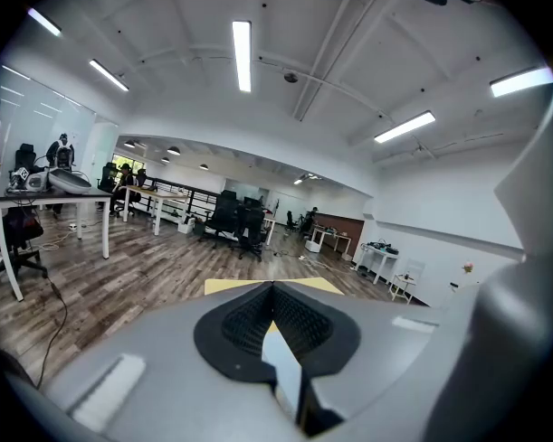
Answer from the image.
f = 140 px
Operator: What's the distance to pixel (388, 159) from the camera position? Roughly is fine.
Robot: 3.1 m
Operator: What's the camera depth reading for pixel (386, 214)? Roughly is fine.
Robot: 3.2 m
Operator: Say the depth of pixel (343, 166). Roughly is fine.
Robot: 3.4 m
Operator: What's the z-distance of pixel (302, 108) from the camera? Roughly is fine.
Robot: 2.6 m
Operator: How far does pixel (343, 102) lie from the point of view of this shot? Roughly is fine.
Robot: 2.2 m
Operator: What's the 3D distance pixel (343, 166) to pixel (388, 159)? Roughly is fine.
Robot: 1.4 m
